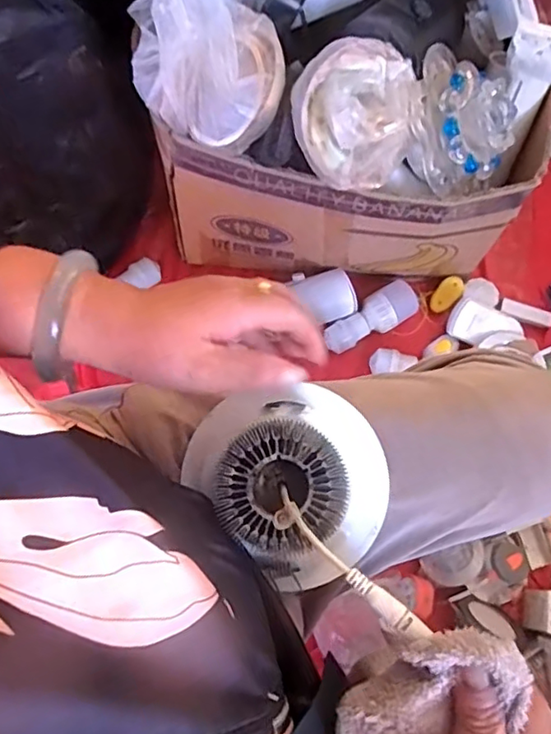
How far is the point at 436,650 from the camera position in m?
0.27

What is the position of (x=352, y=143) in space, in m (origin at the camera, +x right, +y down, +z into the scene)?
(0.076, -0.219, 0.585)

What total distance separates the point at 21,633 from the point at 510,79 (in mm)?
703

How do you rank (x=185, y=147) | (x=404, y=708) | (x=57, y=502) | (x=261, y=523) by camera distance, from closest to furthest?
(x=57, y=502), (x=404, y=708), (x=261, y=523), (x=185, y=147)

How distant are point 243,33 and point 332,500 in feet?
1.62

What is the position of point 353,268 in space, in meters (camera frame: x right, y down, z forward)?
(0.114, -0.143, 0.863)

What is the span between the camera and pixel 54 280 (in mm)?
313

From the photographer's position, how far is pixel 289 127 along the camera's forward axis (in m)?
0.60

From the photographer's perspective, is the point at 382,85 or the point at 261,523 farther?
the point at 382,85

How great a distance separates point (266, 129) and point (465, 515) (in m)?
0.43

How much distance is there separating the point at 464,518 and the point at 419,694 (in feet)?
0.46

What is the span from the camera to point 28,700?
0.563 ft

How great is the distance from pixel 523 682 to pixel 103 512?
0.20 metres

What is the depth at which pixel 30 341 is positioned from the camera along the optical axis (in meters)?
0.31

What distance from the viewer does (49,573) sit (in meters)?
0.21

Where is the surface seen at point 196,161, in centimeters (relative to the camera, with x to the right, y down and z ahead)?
(-9.0, -23.6, 68.5)

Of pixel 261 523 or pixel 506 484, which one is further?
pixel 506 484

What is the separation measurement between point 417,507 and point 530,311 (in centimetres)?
60.2

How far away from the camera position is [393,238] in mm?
745

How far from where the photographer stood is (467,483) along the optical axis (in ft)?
1.23

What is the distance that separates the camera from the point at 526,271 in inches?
36.30

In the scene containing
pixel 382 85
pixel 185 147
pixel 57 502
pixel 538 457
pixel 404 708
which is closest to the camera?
pixel 57 502

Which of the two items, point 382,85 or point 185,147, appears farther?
point 185,147
